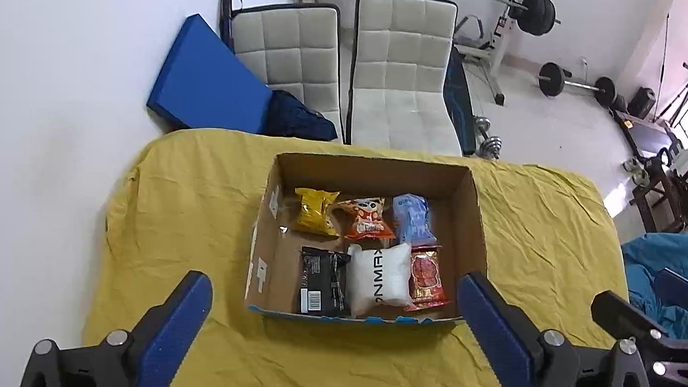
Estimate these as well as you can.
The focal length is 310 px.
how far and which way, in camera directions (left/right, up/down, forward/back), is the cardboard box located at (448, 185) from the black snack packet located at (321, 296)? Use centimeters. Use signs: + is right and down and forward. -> +22.3, -16.6, +7.5
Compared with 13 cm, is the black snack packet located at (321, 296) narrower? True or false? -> True
